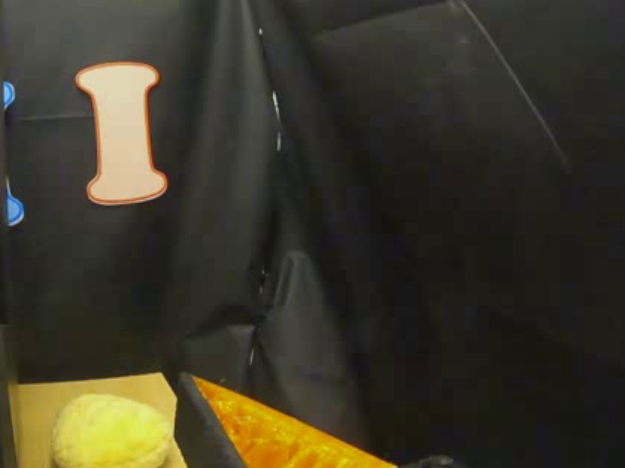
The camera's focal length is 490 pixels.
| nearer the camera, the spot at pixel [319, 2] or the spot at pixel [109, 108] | the spot at pixel [319, 2] |
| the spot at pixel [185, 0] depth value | 9.9 inches |
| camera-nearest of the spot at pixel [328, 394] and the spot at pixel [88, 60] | the spot at pixel [88, 60] |
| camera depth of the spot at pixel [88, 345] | 10.5 inches |
